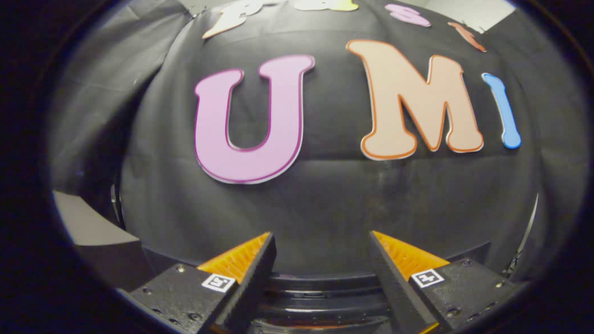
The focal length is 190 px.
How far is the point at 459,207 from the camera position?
0.276 m

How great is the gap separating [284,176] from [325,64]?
27.8 cm

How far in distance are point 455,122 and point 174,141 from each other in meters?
0.662

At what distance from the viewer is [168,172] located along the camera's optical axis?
39.3 cm

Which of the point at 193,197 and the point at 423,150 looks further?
the point at 193,197

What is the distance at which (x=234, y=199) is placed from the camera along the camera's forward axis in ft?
1.163

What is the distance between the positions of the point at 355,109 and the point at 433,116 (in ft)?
0.539

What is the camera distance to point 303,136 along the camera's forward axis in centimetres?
33.0

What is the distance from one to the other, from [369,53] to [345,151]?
25.1 centimetres

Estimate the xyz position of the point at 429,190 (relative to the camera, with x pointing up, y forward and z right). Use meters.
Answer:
(-0.055, 0.291, 0.253)

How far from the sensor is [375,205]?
30.7 centimetres

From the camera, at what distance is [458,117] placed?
276 mm

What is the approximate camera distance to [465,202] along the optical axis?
274 millimetres

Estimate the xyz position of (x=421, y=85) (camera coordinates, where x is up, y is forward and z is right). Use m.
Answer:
(0.197, 0.283, 0.252)

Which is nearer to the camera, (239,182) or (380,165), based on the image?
(380,165)

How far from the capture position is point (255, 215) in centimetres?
34.4

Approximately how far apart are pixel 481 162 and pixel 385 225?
0.980ft

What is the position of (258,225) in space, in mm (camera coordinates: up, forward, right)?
(-131, 342, -78)

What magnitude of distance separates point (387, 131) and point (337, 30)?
33.8 cm

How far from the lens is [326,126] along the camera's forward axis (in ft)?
1.061

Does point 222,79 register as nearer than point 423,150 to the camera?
No
